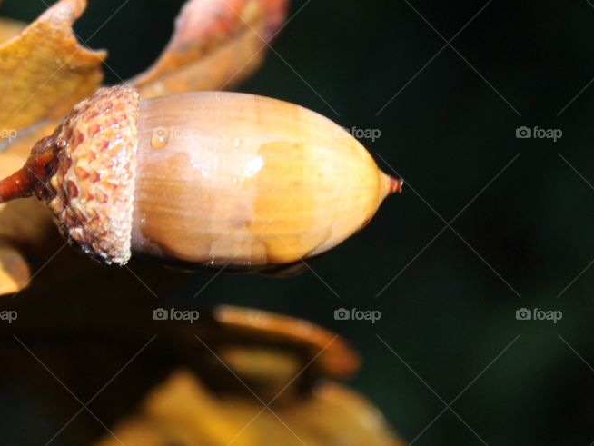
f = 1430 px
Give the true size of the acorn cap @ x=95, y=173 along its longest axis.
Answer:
Measured along its longest side, the acorn cap @ x=95, y=173 is about 1.5 cm.
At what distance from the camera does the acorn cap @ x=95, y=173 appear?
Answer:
In camera coordinates, the acorn cap @ x=95, y=173 has a depth of 12.5 cm.
